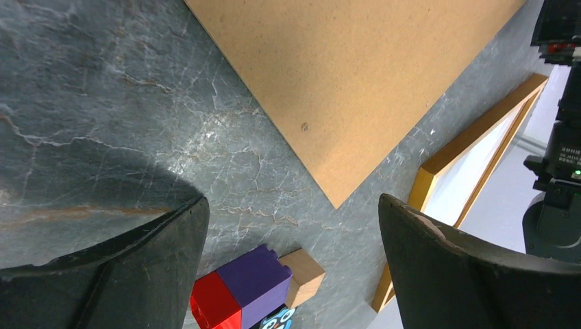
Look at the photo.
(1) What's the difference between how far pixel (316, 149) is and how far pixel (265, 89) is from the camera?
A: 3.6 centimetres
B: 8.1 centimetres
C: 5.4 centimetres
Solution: C: 5.4 centimetres
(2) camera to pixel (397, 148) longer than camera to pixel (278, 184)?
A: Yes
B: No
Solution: A: Yes
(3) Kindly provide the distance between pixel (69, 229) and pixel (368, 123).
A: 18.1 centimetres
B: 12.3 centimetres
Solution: A: 18.1 centimetres
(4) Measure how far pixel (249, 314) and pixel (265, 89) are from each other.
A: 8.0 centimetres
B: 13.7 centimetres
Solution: B: 13.7 centimetres
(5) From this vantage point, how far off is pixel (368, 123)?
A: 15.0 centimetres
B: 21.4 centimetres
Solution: B: 21.4 centimetres
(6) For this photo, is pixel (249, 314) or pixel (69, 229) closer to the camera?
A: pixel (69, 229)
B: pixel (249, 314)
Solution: A: pixel (69, 229)
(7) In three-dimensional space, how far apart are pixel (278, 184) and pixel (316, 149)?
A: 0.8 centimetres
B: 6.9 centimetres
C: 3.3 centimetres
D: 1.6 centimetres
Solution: C: 3.3 centimetres
